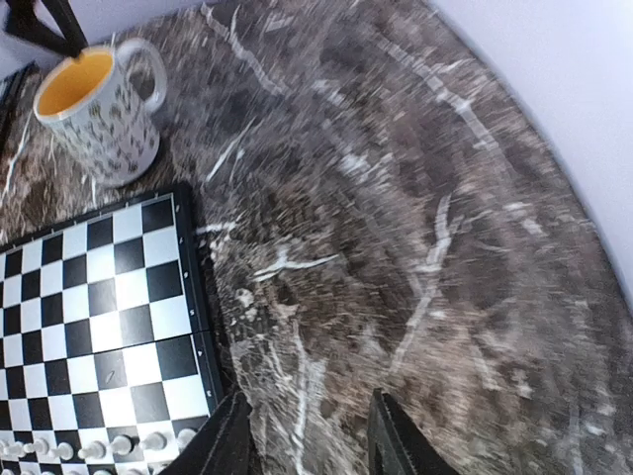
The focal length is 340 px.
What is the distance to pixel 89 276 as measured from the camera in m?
0.263

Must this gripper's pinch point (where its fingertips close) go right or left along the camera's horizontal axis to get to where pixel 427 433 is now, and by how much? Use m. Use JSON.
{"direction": "right", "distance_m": 0.095}

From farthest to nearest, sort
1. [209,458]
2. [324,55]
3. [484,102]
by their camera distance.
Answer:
[324,55] > [484,102] > [209,458]

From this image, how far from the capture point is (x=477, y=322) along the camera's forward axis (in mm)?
258

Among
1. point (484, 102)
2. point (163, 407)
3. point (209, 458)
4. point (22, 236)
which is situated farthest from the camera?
point (484, 102)

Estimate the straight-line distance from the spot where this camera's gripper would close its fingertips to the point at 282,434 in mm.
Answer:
170

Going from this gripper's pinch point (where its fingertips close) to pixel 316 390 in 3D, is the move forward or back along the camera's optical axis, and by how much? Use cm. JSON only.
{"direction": "forward", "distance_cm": 15.0}

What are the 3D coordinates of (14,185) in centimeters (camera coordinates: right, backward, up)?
(-38.8, -32.8, 7.0)

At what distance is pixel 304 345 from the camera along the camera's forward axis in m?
0.257

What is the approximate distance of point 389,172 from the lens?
1.029 feet

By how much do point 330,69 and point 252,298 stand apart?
27.9cm

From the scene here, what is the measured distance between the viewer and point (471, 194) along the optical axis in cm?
30.4

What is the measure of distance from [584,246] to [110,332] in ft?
1.534

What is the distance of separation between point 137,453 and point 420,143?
38.4cm

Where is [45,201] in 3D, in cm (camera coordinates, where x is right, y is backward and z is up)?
(-31.0, -31.6, 4.3)

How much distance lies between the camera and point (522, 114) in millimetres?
346

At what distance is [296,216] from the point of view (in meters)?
0.299

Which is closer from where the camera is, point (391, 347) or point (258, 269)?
point (391, 347)

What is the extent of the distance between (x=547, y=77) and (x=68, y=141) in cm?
52.5

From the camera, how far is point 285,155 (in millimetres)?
324

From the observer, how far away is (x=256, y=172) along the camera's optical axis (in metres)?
0.318

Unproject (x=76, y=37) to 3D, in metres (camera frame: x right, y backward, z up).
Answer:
(-0.135, -0.142, 0.117)

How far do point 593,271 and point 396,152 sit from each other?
25.2 cm

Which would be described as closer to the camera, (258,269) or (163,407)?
(163,407)

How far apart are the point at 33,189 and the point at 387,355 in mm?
438

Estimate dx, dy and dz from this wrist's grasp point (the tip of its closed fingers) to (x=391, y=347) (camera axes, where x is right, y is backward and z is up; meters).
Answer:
(0.066, -0.160, -0.035)
